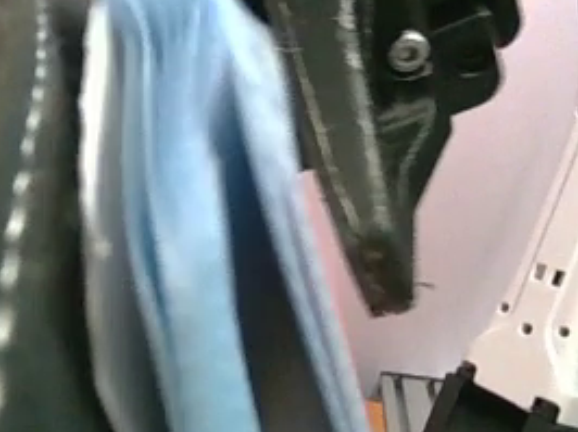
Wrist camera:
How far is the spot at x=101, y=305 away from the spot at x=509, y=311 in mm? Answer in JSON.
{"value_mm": 401}
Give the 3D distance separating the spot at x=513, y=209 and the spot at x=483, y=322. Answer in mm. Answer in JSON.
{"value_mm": 108}
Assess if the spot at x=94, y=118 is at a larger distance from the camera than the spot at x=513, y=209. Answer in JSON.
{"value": false}
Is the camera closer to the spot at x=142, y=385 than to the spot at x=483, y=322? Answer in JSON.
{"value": true}
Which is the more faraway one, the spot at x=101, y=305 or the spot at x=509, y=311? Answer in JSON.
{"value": "spot at x=509, y=311"}
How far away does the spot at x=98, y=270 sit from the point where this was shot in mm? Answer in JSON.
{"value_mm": 64}
